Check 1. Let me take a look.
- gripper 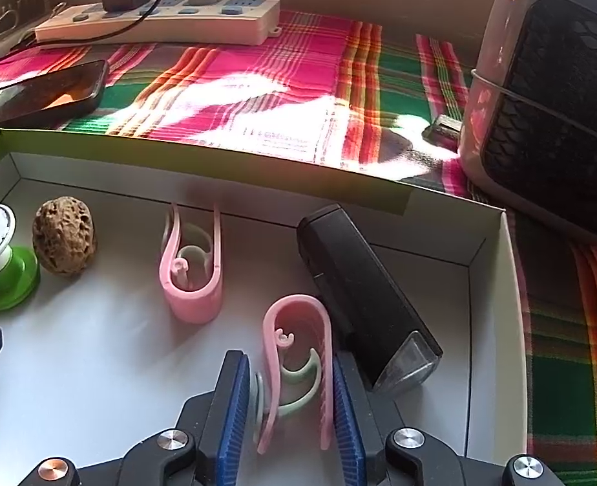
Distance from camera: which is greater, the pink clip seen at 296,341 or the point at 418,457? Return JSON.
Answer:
{"estimate": "pink clip seen at 296,341"}
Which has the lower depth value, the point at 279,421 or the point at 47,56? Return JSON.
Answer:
{"estimate": "point at 279,421"}
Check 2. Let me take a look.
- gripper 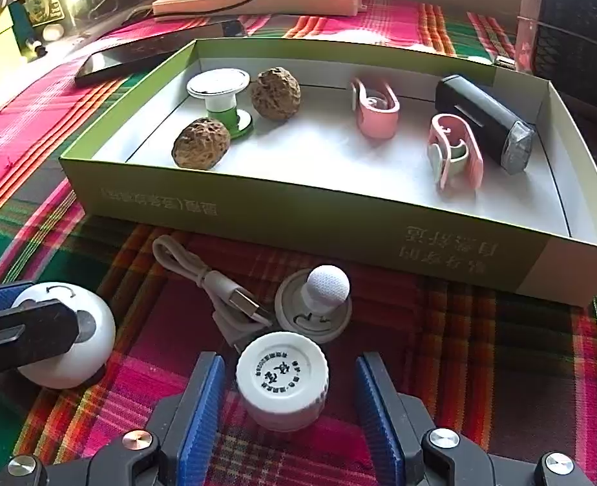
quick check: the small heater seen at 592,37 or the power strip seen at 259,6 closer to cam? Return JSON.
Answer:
{"estimate": "small heater"}
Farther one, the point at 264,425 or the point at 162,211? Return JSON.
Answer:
{"estimate": "point at 162,211"}
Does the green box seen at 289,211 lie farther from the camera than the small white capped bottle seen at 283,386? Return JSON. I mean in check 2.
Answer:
{"estimate": true}
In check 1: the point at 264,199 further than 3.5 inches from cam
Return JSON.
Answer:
{"estimate": true}
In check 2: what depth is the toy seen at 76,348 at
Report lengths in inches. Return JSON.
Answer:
{"estimate_in": 4.7}
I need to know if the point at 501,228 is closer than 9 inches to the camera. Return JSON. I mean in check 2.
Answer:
{"estimate": true}
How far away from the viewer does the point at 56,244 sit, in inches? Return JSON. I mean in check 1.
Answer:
{"estimate_in": 5.1}
